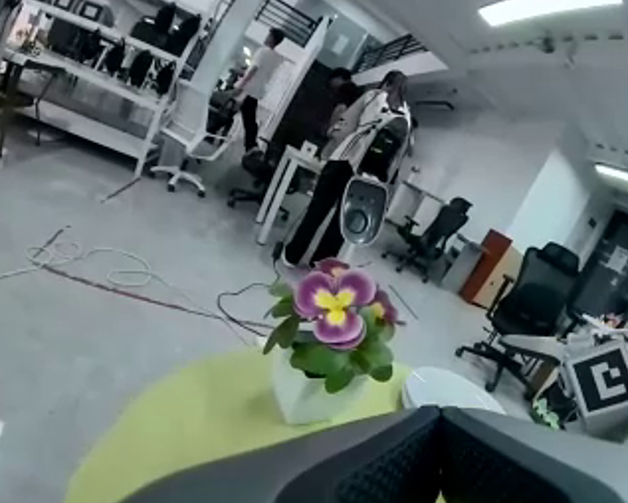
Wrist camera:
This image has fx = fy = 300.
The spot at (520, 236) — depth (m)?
3.23 m.
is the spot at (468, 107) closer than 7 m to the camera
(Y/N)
Y.
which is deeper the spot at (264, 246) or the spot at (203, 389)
The spot at (264, 246).
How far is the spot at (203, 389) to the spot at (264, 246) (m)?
2.23 m.
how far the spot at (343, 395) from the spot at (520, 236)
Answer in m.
3.97 m.
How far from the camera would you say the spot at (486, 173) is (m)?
3.74 m.
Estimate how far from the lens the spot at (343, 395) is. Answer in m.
0.25 m.
